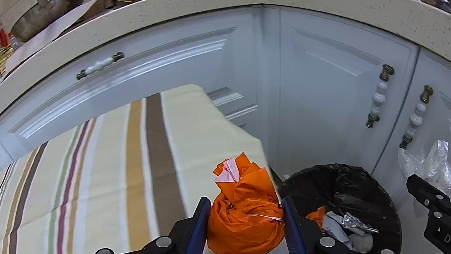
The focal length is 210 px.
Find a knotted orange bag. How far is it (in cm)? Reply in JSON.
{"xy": [245, 224], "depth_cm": 9.5}
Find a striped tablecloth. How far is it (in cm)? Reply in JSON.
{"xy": [88, 190], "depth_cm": 19.5}
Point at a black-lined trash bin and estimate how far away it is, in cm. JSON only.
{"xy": [342, 203], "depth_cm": 41.9}
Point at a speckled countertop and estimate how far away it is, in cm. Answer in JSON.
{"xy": [213, 1], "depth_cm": 36.7}
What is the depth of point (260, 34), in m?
0.499
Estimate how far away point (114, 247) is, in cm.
14.6
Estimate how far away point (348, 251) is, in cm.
6.8
